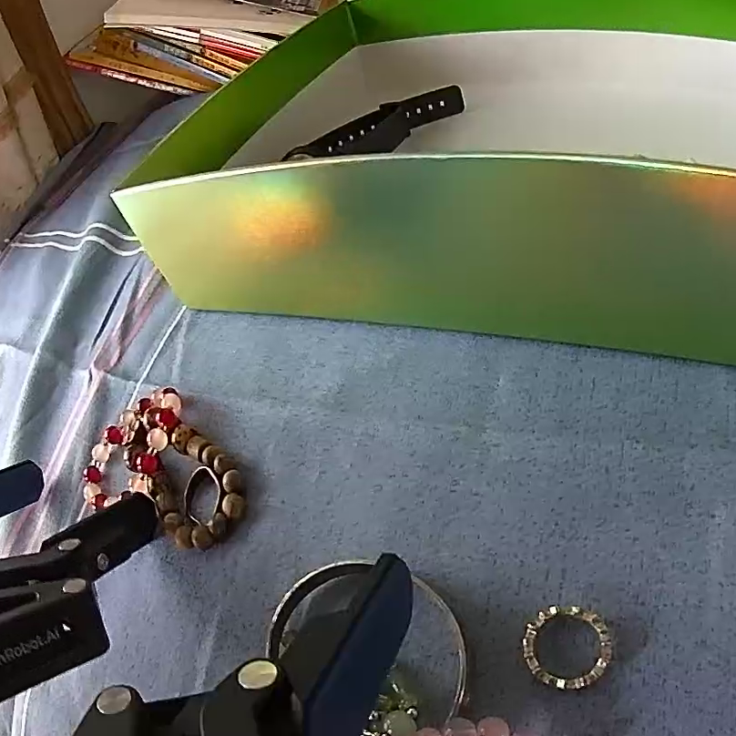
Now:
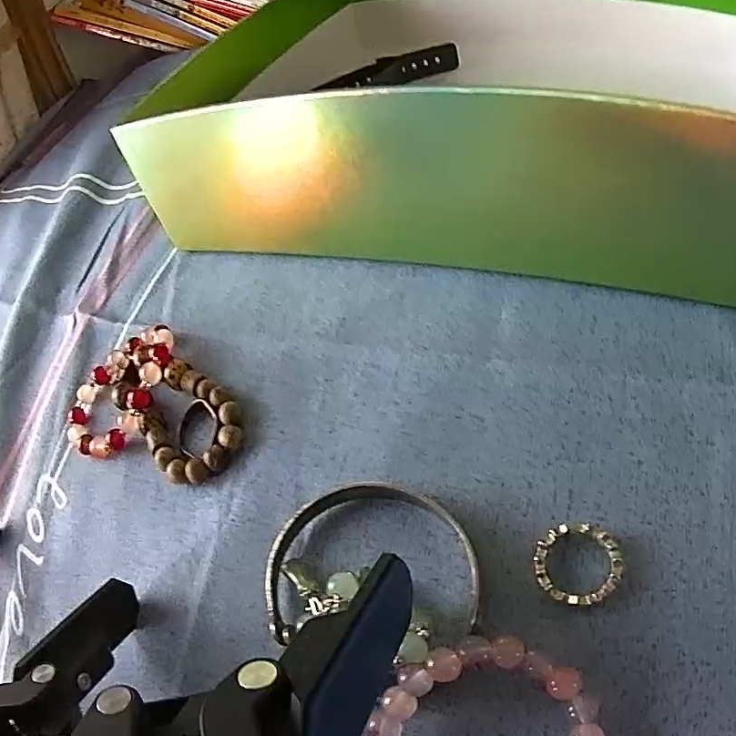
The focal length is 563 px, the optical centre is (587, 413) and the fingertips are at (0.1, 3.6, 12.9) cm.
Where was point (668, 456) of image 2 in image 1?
[665, 532]
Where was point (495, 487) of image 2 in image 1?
[487, 565]
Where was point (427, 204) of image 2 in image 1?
[422, 270]
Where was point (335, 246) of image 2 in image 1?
[336, 308]
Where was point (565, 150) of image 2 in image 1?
[566, 215]
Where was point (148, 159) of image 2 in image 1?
[151, 224]
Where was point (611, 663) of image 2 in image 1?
out of view
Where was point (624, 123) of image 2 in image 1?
[624, 185]
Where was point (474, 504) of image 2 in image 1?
[467, 582]
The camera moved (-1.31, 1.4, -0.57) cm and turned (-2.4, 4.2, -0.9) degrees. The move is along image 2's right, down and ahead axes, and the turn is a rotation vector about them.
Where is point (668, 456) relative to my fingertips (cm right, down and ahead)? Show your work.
Match in image 1: (665, 532)
Lens distortion: small
Without the rotation = (665, 532) rotated by (2.4, -4.2, 0.9) degrees = (621, 508)
Disparity in y = 508 - 456 = 52 px
Pixels from centre = 508 - 413 = 95 px
Depth = (focal length × move down - pixels from centre × move ahead) / disparity = (563 × 1.4 - 95 × (-0.57)) / 52 = (788.2 - (-54.15)) / 52 = 842.35 / 52 = 16.2 cm
Right of the camera = (x - centre x) × depth / focal length = (668 - 587) × 16.2 / 563 = 2.3 cm
Down from the camera = (y - centre y) × depth / focal length = (456 - 413) × 16.2 / 563 = 1.2 cm
From the fingertips = (right, down, depth) - fingertips = (2.3, 1.2, 16.2) - (0.1, 3.6, 12.9) = (2.2, -2.4, 3.3) cm
Between the fingers? no
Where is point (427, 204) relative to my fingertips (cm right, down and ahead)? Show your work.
Match in image 1: (422, 270)
Lens distortion: large, but it has little effect on this depth
Without the rotation = (422, 270) rotated by (2.4, -4.2, 0.9) degrees = (376, 238)
Disparity in x = 376 - 427 = -51 px
Pixels from centre = 376 - 587 = -211 px
Depth = (focal length × move right - pixels from centre × move ahead) / disparity = (563 × (-1.31) - (-211) × (-0.57)) / (-51) = (-737.53 - 120.27) / (-51) = -857.8 / (-51) = 16.8 cm
Right of the camera ≈ -5.2 cm
Down from the camera ≈ -6.8 cm
From the fingertips = (right, down, depth) - fingertips = (-5.2, -6.8, 16.8) - (0.1, 3.6, 12.9) = (-5.3, -10.4, 3.9) cm
Between the fingers? no
